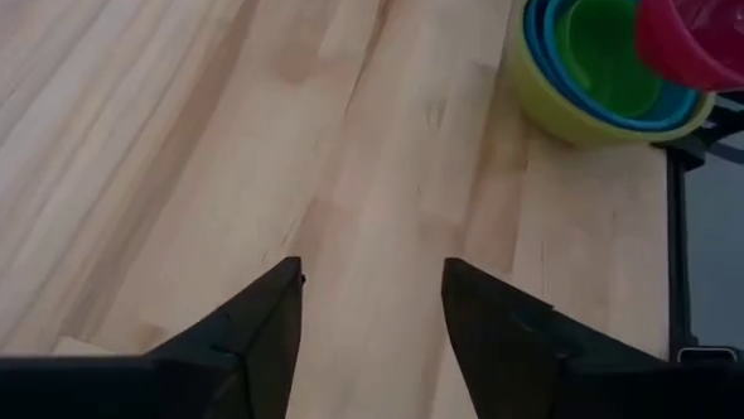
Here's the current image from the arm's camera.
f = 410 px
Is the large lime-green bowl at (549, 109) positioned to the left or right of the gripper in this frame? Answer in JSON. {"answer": "right"}
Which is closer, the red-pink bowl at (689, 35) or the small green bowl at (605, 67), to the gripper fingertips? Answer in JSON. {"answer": "red-pink bowl"}
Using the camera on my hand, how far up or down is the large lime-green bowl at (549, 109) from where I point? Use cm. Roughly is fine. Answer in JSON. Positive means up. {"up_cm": 2}
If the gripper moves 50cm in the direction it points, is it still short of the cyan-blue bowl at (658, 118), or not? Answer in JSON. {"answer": false}
